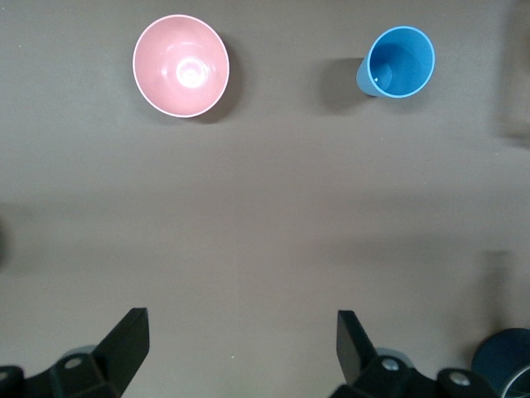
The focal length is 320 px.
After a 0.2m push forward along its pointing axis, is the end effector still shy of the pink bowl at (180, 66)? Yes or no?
Yes
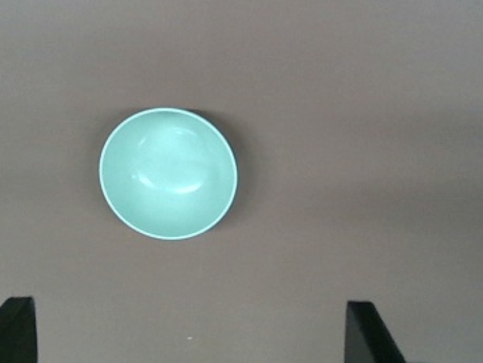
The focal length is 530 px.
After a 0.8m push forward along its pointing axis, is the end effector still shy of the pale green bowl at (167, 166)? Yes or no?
No
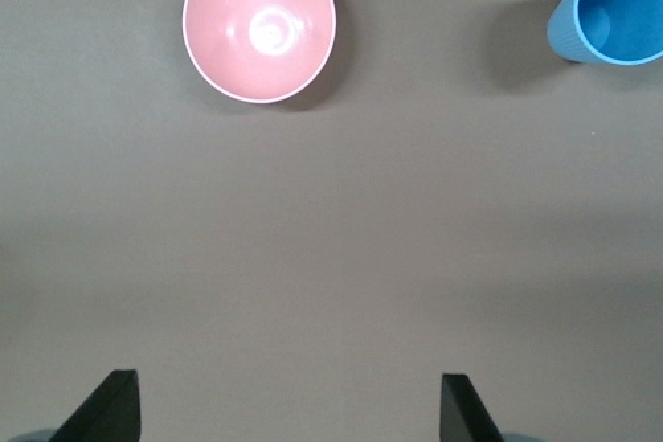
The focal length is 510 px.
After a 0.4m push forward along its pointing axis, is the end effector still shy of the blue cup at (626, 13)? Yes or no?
No
